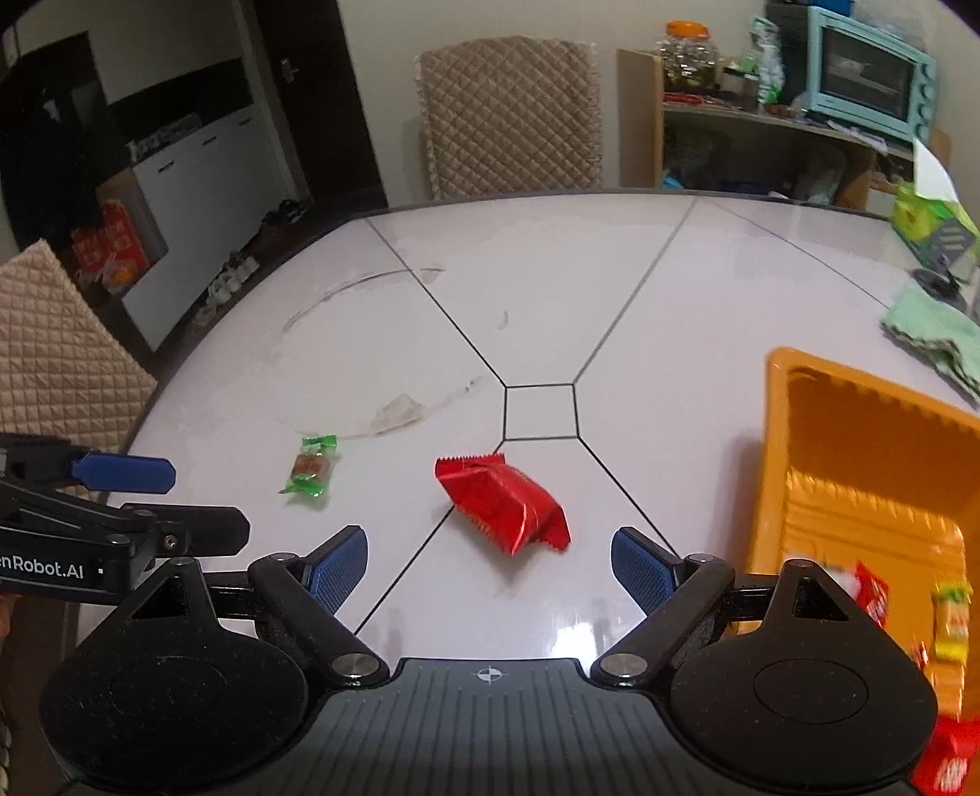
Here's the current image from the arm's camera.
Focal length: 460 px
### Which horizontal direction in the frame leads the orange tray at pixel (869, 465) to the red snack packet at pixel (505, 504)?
left

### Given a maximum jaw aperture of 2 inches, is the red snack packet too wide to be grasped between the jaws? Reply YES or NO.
NO

